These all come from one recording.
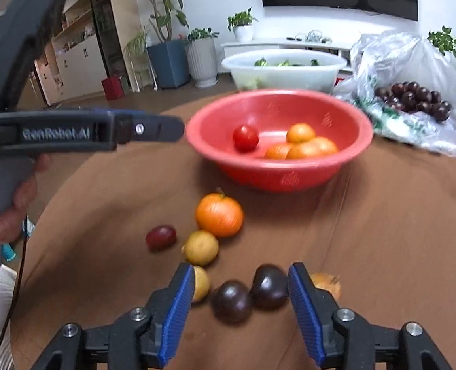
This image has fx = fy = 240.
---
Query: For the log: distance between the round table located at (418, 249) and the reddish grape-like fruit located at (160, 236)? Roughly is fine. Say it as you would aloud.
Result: Twenty-two centimetres
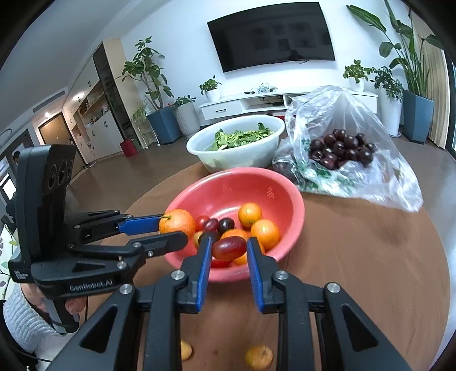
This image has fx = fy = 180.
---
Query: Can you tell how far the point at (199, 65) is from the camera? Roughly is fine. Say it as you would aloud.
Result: One hundred seventy-seven centimetres
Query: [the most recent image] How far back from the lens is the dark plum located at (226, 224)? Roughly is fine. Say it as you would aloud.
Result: Twenty-five centimetres
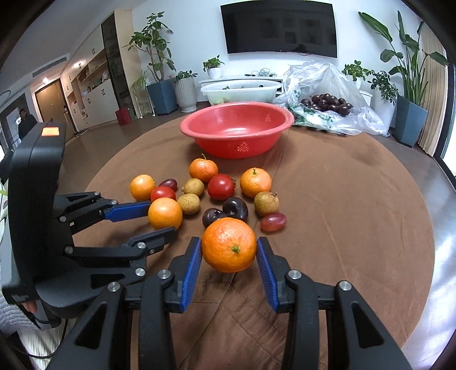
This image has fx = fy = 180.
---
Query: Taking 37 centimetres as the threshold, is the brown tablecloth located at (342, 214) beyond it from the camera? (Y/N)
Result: N
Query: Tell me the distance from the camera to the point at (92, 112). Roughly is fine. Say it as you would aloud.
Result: Two hundred eighty-nine centimetres
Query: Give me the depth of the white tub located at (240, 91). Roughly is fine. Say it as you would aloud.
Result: Thirty-five centimetres
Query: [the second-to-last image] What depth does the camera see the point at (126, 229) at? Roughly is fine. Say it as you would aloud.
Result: Sixteen centimetres
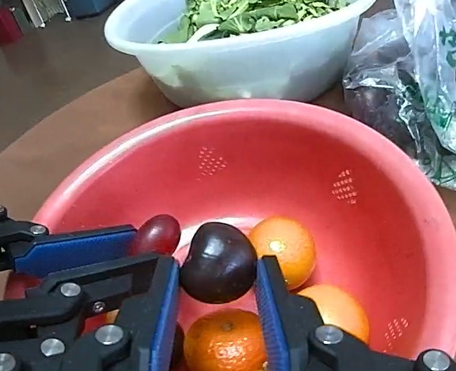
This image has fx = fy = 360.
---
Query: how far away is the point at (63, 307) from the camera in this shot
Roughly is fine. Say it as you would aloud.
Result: Ten centimetres
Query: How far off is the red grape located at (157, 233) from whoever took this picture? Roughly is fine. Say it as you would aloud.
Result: Sixteen centimetres
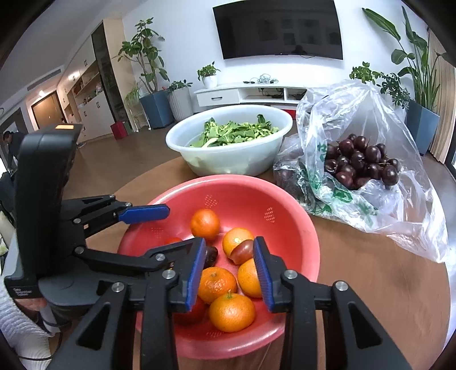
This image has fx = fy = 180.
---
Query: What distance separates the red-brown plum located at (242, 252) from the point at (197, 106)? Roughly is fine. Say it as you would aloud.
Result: Two hundred forty-one centimetres
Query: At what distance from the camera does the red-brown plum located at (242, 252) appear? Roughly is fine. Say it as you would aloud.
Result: Sixteen centimetres
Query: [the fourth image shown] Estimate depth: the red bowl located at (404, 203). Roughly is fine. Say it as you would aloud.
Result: Fourteen centimetres
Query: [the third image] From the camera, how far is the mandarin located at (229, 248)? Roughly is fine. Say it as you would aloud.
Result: Eleven centimetres
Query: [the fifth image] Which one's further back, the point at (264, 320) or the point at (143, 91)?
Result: The point at (143, 91)
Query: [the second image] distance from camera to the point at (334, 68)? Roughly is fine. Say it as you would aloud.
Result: One hundred twenty-eight centimetres
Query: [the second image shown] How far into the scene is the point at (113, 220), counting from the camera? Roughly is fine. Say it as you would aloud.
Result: Fifteen centimetres
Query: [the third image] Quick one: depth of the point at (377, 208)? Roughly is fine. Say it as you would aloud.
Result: Seventeen centimetres
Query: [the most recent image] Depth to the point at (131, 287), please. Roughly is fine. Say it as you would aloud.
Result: Seven centimetres
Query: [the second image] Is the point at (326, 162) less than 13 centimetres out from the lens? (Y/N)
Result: N
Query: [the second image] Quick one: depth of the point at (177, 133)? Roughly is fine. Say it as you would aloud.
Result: Two hundred forty-three centimetres
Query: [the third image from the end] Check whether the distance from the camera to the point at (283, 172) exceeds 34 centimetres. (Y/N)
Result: N
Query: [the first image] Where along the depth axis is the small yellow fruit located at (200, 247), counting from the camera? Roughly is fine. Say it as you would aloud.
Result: Seventeen centimetres
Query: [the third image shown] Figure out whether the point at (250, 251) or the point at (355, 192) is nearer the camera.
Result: The point at (250, 251)
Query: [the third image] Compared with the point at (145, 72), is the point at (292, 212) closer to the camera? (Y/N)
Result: Y
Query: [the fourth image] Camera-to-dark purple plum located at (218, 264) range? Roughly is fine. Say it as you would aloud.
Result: Twelve centimetres
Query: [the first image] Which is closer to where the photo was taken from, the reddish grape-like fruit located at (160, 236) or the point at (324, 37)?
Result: The reddish grape-like fruit located at (160, 236)
